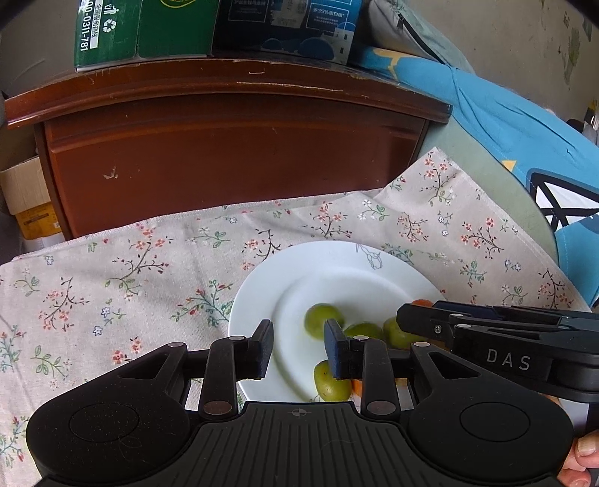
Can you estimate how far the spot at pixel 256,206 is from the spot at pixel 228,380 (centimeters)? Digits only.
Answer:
24.4
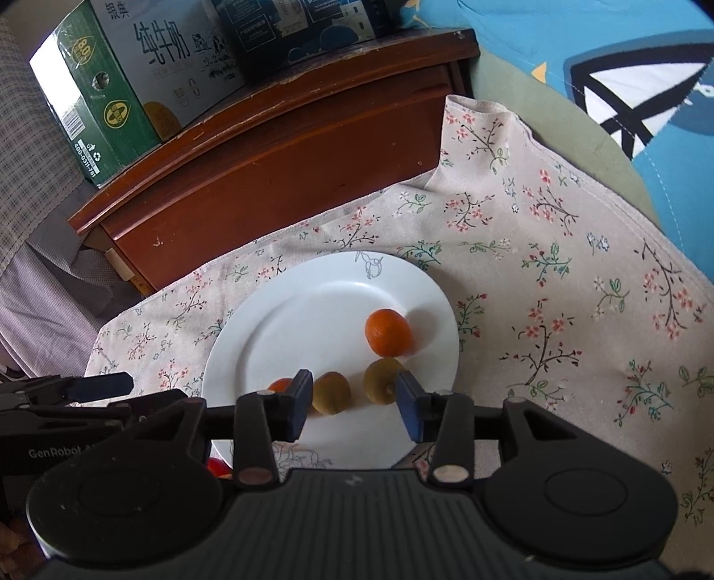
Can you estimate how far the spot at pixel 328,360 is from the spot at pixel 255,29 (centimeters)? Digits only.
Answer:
50.9
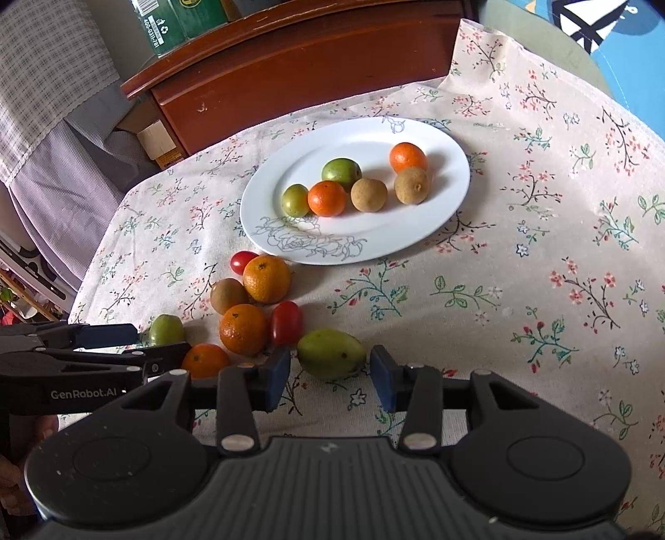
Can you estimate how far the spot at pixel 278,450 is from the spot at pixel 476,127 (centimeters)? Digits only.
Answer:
33.0
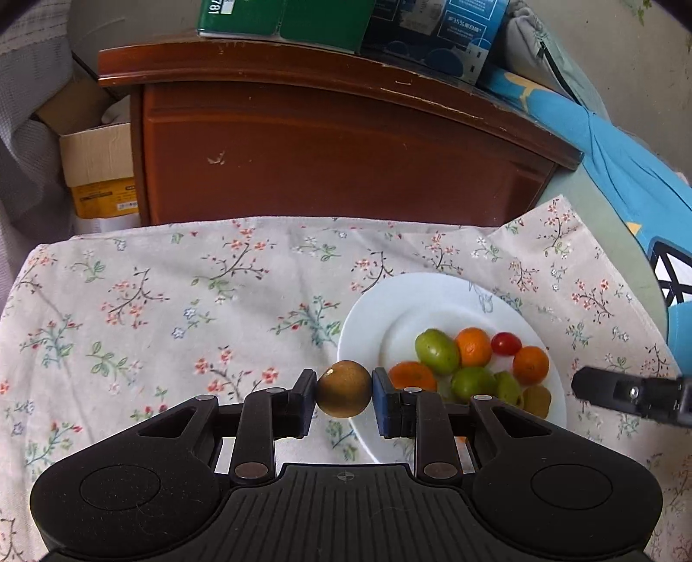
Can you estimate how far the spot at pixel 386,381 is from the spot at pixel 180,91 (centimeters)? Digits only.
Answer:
22.8
